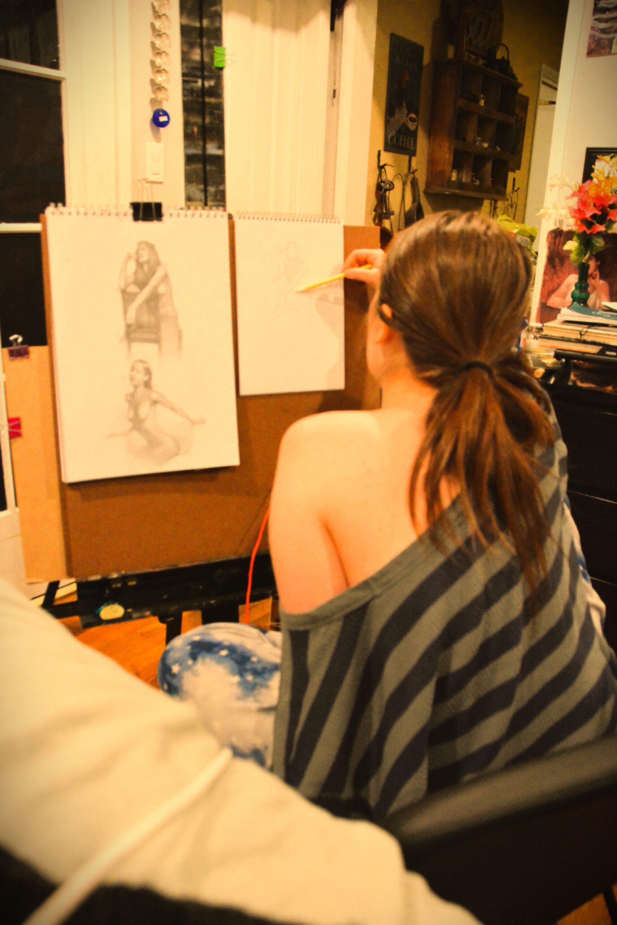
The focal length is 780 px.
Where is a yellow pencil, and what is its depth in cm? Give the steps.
Location: (332, 278)
Edge pixels: (296, 291), (372, 265)
Size in pixels = sqrt((372 - 296)^2 + (291 - 265)^2) = 80 px
Real size ≈ 16.3 cm
Distance = focal length * real size / size in pixels = 780 * 16.3 / 80 = 158.9 cm
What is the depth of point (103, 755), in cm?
62.8
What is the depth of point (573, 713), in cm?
113.5
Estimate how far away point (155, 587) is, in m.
1.554
